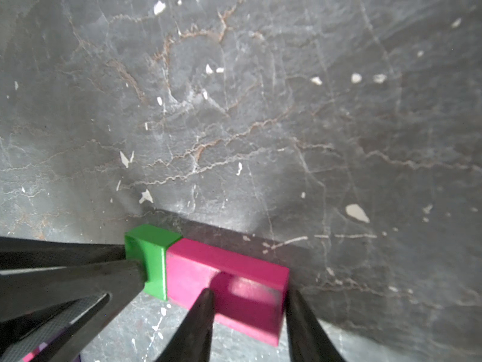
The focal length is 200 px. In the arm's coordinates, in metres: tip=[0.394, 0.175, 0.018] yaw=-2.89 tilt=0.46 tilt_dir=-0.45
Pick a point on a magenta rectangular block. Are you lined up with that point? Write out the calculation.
Magenta rectangular block: pixel (224, 266)
Where the gripper would land: (255, 297)
Offset right in the image ≈ -0.013 m
Offset up in the image ≈ 0.015 m
Image right, in the arm's axes = (cos(yaw), sin(yaw)) = (cos(-2.89), sin(-2.89)) = (-0.969, -0.249)
Image up, in the arm's axes = (-sin(yaw), cos(yaw)) = (0.249, -0.969)
Move = offset right × image right + offset up × image up = -0.013 × (-0.969, -0.249) + 0.015 × (0.249, -0.969) = (0.016, -0.011) m
Goal = tip + move = (0.394, 0.175) + (0.016, -0.011) = (0.410, 0.164) m
Distance to move = √(0.016² + (-0.011)²) = 0.019 m
Lined up (within 0.02 m)? 0.019 < 0.02, so yes
